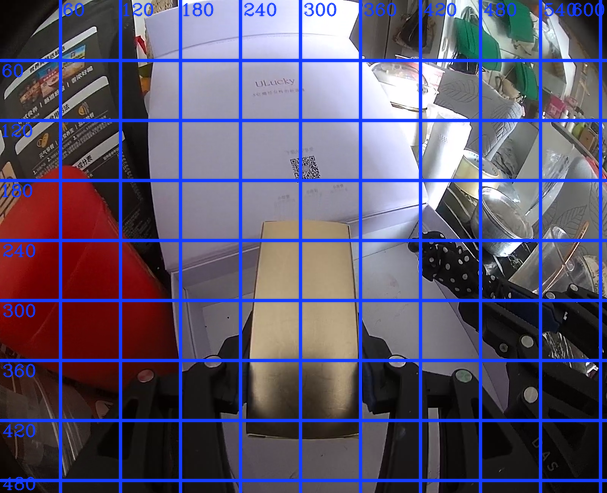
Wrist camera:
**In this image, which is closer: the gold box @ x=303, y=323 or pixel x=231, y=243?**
The gold box @ x=303, y=323.

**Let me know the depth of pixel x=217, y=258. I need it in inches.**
5.7 inches.

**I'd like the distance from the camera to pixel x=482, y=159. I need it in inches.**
12.3 inches.

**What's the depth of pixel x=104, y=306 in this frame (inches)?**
3.0 inches.

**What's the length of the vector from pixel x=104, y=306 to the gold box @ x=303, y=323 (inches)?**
3.6 inches.

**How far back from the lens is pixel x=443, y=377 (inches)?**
2.7 inches.

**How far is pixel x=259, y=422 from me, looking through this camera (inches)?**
2.8 inches.

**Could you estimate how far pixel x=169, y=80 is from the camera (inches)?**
5.4 inches.

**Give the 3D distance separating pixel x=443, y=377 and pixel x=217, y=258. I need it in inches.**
5.6 inches.

